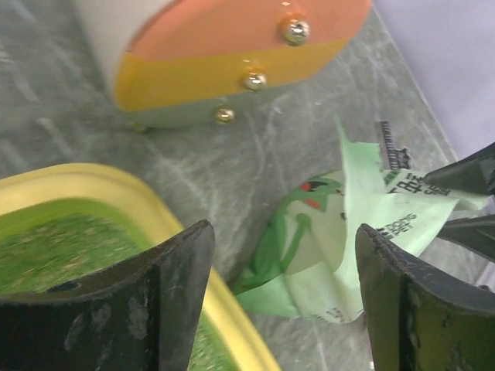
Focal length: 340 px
Give a pixel on the litter, and its distance along the optical axis in inches. (x=311, y=255), 12.8 in
